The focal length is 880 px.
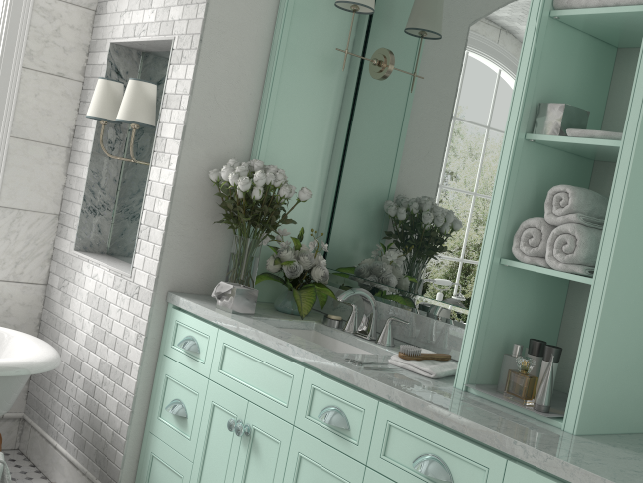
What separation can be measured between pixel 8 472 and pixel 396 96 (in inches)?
88.2

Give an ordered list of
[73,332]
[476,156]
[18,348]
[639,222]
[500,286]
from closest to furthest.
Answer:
[639,222]
[500,286]
[476,156]
[18,348]
[73,332]

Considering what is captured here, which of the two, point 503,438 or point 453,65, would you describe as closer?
point 503,438

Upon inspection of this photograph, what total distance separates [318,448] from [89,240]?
2.17 metres

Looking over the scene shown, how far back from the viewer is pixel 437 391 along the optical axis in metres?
2.79

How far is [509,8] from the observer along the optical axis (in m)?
3.51

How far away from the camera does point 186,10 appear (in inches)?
156

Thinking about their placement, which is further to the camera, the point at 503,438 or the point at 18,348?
the point at 18,348

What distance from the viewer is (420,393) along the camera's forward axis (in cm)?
271

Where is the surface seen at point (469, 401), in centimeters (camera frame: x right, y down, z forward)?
(46, 50, 273)

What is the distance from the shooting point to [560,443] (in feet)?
7.85

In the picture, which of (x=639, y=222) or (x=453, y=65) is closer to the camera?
(x=639, y=222)

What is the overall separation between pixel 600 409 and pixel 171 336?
6.42 feet

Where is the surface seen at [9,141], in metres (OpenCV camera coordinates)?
(-1.61, -0.51, 4.61)

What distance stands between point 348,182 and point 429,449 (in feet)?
5.99

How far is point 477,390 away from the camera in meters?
2.85

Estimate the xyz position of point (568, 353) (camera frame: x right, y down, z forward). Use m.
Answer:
(0.88, 0.39, 3.10)

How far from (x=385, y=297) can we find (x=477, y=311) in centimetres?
100

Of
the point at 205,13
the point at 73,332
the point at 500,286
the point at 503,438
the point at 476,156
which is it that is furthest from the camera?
the point at 73,332

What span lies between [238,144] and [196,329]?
2.88 ft

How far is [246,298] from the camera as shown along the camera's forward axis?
3.67 metres

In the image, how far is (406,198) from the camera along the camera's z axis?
152 inches

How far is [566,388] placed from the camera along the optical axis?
3.08 meters
